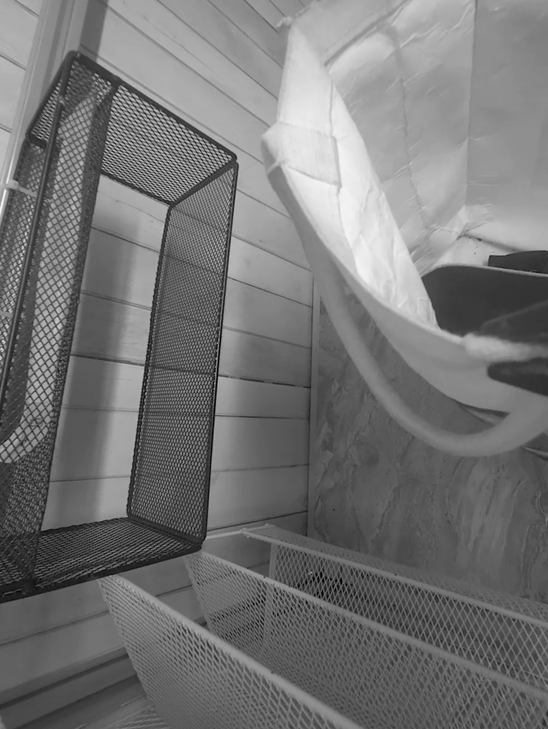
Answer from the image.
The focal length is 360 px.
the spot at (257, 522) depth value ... 491 millimetres
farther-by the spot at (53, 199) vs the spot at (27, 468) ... 32 millimetres
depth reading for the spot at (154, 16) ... 450 millimetres
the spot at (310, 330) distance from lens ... 584 millimetres
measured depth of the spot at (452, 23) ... 210 millimetres
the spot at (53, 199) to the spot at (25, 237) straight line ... 85 millimetres
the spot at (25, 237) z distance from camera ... 301 millimetres
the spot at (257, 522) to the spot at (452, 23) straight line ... 521 millimetres
